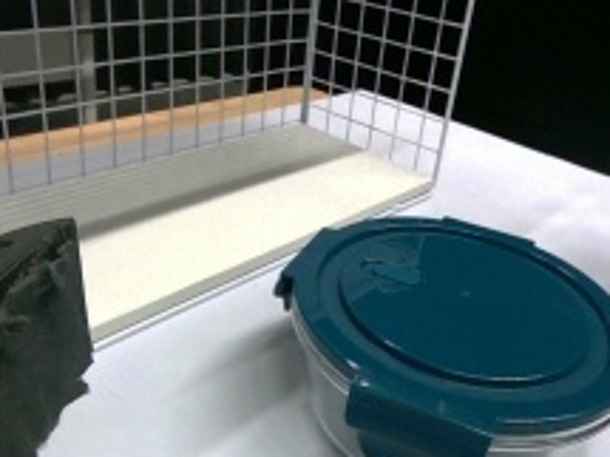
please estimate depth for the spot at (480, 180)
A: 567 millimeters B: 1067 millimeters C: 2008 millimeters
=> A
Checking: how far is the spot at (480, 180) from the spot at (75, 134)?
A: 207 millimeters B: 359 millimeters
=> B
How far is the spot at (75, 134) from me, looking through this camera?
A: 1128 millimeters B: 516 millimeters
=> B
Please tell me the depth of the spot at (287, 427) as seen from the camera.
A: 157 millimeters B: 283 millimeters
=> B
Say whether the spot at (202, 273) sits closer to the lens than the spot at (384, 398) does.
A: No B: Yes
=> A
Next: the spot at (463, 134) or the spot at (472, 353), which is closer to the camera?
A: the spot at (463, 134) B: the spot at (472, 353)
=> B
how far between the spot at (472, 353) and the spot at (287, 427)
A: 190 millimeters B: 95 millimeters C: 380 millimeters
=> B
